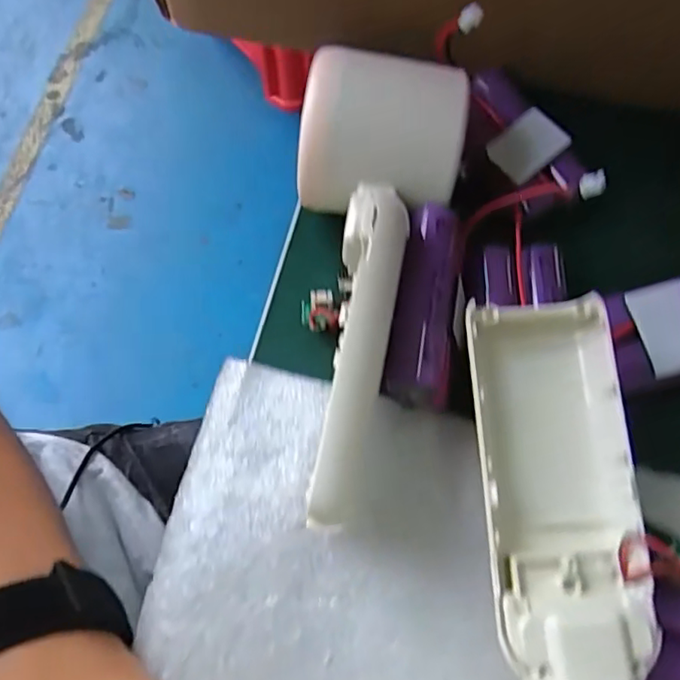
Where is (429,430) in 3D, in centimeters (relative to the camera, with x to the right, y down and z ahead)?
(3.1, 3.2, 21.0)

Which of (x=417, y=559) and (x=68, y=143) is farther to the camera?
(x=68, y=143)

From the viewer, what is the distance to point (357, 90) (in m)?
0.206

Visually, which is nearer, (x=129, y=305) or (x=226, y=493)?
(x=226, y=493)

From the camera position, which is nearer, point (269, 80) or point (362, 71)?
point (362, 71)

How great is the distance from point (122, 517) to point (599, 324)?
1.016 ft

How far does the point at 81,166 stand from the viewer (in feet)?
3.557

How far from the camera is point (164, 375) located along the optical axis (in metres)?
0.956

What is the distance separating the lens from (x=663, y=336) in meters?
0.207

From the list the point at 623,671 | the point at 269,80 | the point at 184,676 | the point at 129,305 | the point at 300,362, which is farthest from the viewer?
the point at 269,80

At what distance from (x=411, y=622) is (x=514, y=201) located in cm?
14.7

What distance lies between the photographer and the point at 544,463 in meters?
0.179

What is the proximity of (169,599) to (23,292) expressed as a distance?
0.963 metres

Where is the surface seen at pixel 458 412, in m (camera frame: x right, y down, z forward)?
(0.043, 0.026, 0.214)

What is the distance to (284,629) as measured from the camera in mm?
190

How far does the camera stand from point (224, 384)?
0.220 m

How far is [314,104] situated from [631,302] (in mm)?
131

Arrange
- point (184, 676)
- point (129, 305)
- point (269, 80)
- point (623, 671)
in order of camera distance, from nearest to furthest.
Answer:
point (623, 671) → point (184, 676) → point (129, 305) → point (269, 80)

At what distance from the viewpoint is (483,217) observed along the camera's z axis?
0.218 m

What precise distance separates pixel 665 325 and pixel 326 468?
0.439ft

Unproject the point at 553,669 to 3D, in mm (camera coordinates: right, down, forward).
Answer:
(55, 85, 154)

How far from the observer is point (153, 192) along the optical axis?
1.077m

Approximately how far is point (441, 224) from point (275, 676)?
0.156m
